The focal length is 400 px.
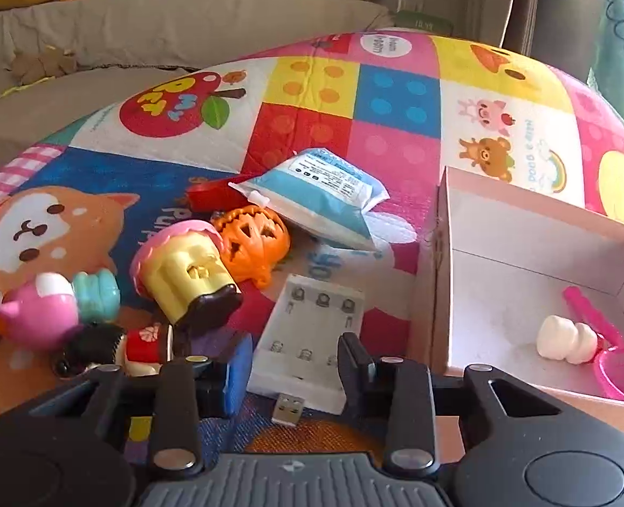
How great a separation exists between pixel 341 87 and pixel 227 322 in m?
0.318

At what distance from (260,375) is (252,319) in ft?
0.160

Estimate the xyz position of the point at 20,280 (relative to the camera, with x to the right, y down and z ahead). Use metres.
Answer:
(-0.192, 0.019, 0.215)

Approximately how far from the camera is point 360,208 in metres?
0.257

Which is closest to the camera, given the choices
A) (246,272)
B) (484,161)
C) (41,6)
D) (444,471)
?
(444,471)

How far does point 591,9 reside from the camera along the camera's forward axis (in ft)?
2.488

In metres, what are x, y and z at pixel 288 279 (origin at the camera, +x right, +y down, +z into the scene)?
(-0.014, 0.015, 0.236)

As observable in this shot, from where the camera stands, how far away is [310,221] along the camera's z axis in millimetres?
255

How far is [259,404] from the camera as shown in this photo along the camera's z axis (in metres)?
0.178

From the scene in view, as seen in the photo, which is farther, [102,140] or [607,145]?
[607,145]

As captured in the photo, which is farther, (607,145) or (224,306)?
(607,145)

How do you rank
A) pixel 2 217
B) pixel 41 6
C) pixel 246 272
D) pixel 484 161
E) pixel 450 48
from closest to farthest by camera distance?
pixel 246 272
pixel 2 217
pixel 484 161
pixel 450 48
pixel 41 6

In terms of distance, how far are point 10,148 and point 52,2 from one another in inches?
37.31

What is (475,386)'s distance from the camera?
0.081 metres

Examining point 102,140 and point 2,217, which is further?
point 102,140

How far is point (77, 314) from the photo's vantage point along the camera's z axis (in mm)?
166

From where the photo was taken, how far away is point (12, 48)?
1148mm

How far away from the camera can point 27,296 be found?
5.86 inches

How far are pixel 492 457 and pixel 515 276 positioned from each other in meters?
0.262

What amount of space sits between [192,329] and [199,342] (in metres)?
0.015

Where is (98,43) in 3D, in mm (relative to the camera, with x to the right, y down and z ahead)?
(-729, -723, 1109)

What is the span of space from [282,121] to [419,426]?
37.8cm

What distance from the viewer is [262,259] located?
24.2 centimetres
